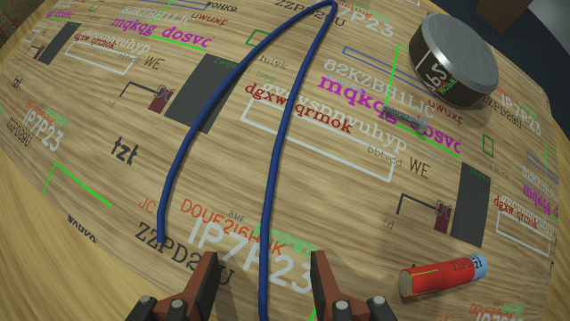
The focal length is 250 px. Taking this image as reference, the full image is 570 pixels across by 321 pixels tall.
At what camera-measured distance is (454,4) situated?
1596 millimetres

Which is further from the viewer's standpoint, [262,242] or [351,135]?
[351,135]

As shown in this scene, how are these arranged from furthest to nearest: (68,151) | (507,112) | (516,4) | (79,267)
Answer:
(516,4)
(507,112)
(68,151)
(79,267)

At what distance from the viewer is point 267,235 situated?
0.442 ft

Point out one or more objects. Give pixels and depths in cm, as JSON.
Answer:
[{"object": "bolt", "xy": [409, 119], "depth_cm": 16.0}, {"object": "can", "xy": [453, 61], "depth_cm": 14.8}, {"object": "battery", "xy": [441, 275], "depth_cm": 11.9}]

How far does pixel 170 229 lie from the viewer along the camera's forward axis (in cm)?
13.5

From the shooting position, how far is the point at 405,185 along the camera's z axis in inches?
6.04

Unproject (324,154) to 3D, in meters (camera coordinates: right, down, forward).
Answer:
(0.025, -0.004, 0.156)

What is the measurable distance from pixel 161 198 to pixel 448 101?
0.719 ft

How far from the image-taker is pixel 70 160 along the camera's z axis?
14.2 centimetres

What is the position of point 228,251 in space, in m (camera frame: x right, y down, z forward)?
(-0.032, 0.051, 0.134)

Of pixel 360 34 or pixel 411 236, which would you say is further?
pixel 360 34

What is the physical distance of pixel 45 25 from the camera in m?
0.188

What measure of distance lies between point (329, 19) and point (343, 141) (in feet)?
0.363

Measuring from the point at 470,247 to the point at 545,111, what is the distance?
0.242 meters

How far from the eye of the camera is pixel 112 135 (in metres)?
0.150

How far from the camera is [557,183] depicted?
166 mm

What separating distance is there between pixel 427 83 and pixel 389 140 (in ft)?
0.213
